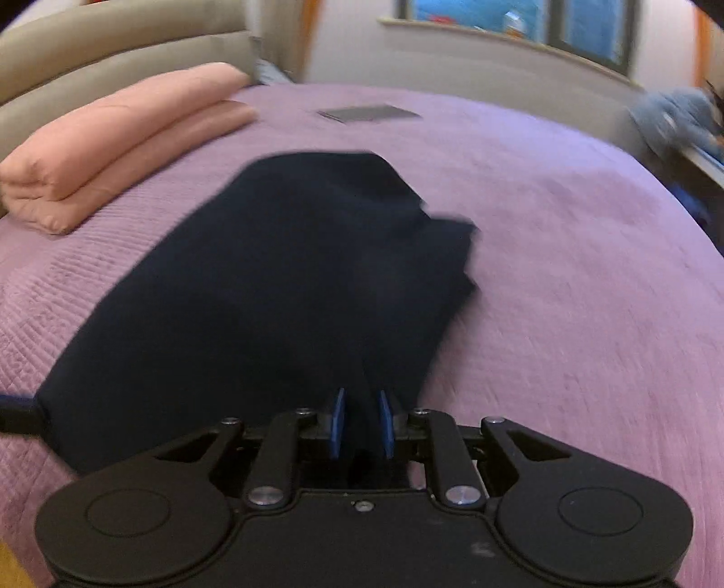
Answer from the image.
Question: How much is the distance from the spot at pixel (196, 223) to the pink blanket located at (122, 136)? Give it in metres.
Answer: 0.430 m

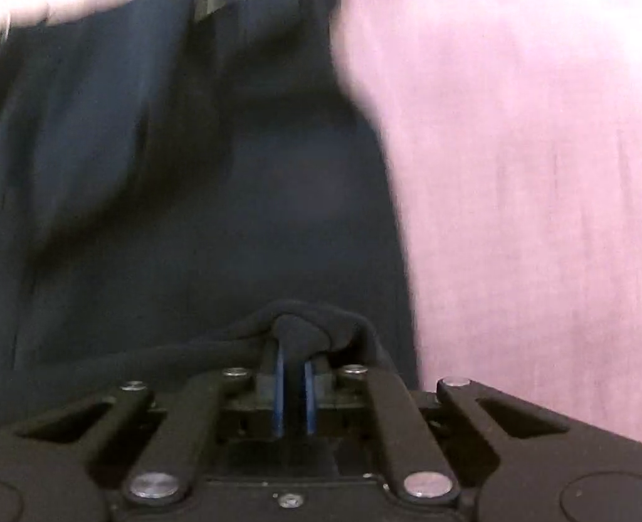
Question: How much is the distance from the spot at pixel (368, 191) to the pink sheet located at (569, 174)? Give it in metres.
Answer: 0.142 m

